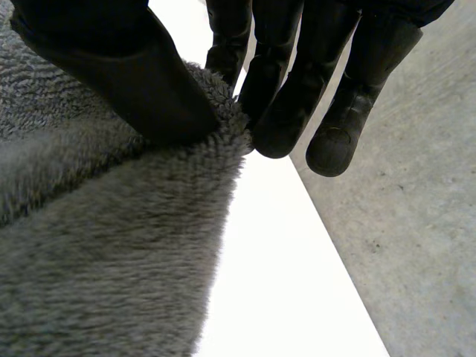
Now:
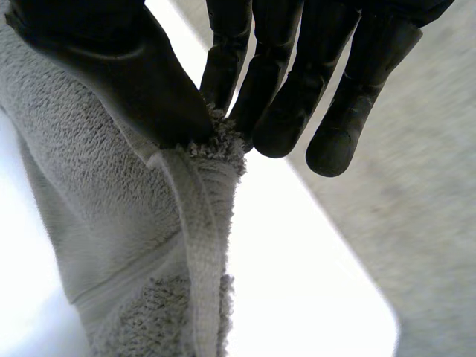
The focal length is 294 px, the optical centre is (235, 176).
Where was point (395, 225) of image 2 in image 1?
out of view
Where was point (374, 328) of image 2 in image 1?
out of view
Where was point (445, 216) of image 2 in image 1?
out of view
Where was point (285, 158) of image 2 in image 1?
[337, 251]
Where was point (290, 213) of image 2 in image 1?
[339, 334]
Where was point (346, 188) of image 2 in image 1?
[417, 313]
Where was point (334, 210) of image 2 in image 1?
[394, 336]
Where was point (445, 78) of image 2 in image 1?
out of view
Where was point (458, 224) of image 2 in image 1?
out of view
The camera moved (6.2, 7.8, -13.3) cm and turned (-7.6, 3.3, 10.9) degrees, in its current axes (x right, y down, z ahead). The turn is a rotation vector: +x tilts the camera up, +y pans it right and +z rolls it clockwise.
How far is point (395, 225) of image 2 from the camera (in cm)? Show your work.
In image 1: out of view, so can't triangulate
Depth by eye ≈ 63.1 cm
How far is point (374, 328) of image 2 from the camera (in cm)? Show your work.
In image 1: out of view, so can't triangulate
Depth by eye ≈ 60.5 cm
